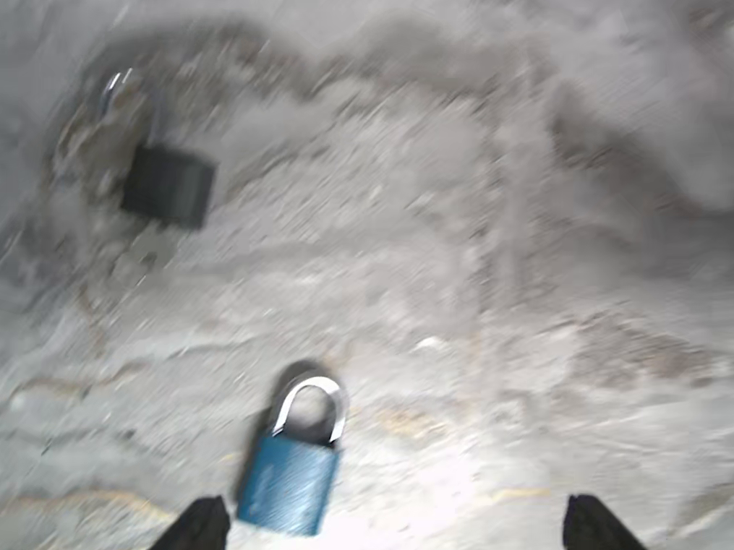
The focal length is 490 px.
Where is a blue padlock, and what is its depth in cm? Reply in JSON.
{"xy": [283, 501], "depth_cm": 20.3}
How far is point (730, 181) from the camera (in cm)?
34.7
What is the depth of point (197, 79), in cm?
21.8
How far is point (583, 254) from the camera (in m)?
0.292
